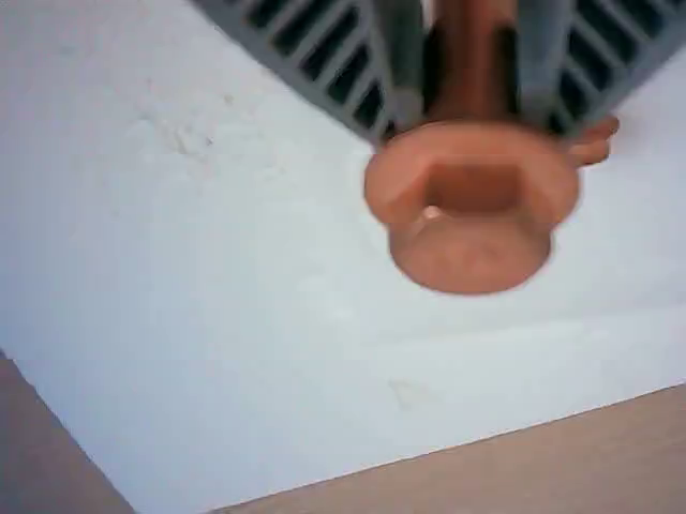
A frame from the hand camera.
Roughly how far is pixel <2, 409> from pixel <2, 417> in the actual scene (cm)? Answer: 0.4 centimetres.
Estimate the camera's range to pixel <2, 409>. Report lengths in cm. Answer: 23.5 centimetres.
How far from the camera would you say pixel <2, 417> is (cm)? Answer: 23.3 centimetres.
